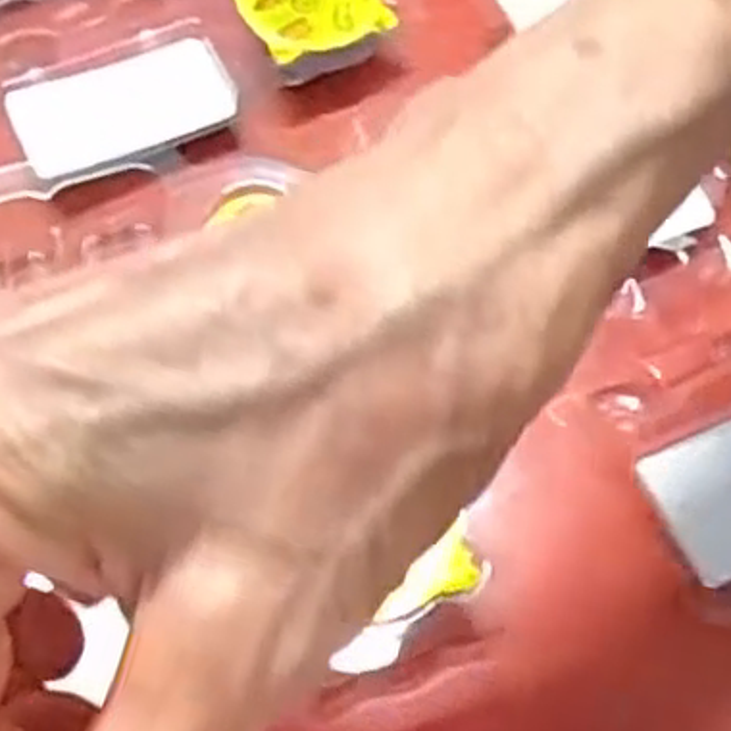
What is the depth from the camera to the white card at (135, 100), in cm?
32.8
